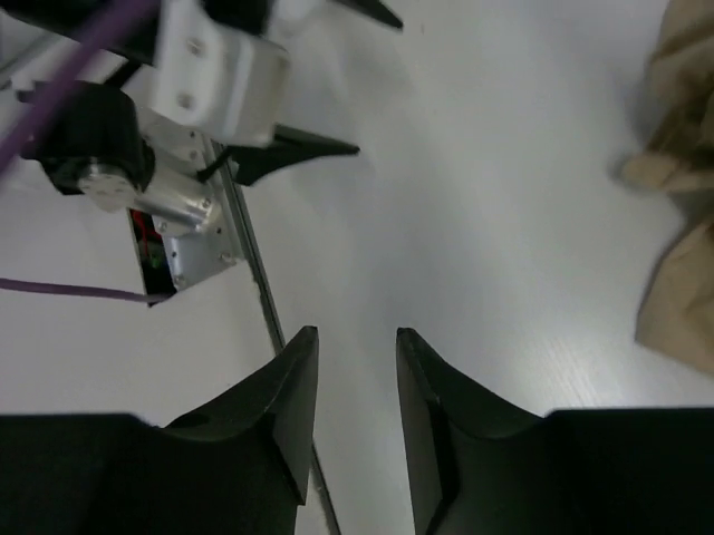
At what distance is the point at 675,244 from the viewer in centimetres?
32.1

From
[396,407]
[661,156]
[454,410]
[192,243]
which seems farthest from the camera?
[192,243]

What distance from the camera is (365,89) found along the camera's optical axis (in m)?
0.426

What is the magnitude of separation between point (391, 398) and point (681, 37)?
1.133 feet

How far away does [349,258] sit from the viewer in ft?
1.342

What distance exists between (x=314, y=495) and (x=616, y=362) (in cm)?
27.5

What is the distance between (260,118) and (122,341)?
398 millimetres

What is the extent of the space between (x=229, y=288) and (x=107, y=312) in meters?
0.165

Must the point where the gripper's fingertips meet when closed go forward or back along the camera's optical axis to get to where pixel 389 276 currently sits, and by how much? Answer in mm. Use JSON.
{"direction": "forward", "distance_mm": 245}

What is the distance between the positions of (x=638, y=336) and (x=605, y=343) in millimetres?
23

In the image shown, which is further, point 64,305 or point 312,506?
point 64,305

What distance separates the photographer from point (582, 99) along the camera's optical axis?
0.359 m

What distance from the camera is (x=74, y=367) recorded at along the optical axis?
1.639 ft

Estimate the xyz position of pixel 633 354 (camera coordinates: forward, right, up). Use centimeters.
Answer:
(32.2, 19.9, -6.1)

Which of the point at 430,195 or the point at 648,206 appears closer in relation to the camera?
the point at 648,206

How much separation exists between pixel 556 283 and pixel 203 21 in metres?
0.300

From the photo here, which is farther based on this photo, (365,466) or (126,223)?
(126,223)

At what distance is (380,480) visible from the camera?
0.371 metres

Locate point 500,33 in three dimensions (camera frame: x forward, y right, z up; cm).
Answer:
(38.9, 12.1, 21.4)

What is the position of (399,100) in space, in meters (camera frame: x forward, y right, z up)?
(0.413, 0.033, 0.163)

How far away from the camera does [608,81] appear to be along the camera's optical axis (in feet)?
1.161

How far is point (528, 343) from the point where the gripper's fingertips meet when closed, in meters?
0.241

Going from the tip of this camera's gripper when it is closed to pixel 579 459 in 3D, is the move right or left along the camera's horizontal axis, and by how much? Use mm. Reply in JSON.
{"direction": "right", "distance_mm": 18}

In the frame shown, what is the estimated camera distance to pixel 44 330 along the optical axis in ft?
1.716

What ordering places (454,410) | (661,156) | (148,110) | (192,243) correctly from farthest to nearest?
1. (148,110)
2. (192,243)
3. (661,156)
4. (454,410)

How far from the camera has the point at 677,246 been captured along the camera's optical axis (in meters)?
0.315

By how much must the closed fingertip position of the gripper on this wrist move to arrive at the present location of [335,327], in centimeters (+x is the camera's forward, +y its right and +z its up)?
(25.6, -2.5, -2.8)
